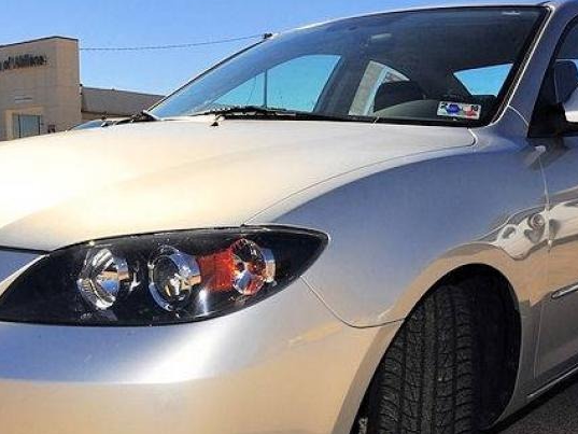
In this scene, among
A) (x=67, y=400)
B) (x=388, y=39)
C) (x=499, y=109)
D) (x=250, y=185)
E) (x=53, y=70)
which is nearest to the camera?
(x=67, y=400)

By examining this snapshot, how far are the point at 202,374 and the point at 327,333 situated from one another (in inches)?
10.6

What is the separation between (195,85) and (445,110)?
121cm

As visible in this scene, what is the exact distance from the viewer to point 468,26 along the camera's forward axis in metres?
2.80

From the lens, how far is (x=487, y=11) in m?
2.88

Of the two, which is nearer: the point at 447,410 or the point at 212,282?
the point at 212,282

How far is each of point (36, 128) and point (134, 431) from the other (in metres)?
35.2

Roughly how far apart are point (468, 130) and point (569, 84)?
0.73 meters

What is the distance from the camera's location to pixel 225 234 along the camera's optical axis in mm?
1500

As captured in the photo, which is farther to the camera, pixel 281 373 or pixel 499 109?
pixel 499 109

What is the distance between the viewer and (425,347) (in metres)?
1.77

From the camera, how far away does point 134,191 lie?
1.65 m

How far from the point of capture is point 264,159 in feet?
6.01

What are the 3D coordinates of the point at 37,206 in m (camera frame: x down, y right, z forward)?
(-0.02, -0.52, 1.64)

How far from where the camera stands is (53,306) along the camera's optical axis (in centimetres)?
145

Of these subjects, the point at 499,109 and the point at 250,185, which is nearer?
the point at 250,185

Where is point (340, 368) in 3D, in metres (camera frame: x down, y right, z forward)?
(0.29, 0.10, 1.53)

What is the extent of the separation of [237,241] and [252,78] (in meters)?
1.63

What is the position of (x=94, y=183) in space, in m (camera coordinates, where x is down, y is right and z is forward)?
(-0.07, -0.42, 1.72)

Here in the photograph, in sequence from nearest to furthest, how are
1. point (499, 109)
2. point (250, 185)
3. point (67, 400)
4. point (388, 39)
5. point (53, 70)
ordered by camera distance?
1. point (67, 400)
2. point (250, 185)
3. point (499, 109)
4. point (388, 39)
5. point (53, 70)

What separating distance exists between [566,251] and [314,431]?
1.17 m

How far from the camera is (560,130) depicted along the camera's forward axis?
2406 mm

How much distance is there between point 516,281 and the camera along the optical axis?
6.82ft
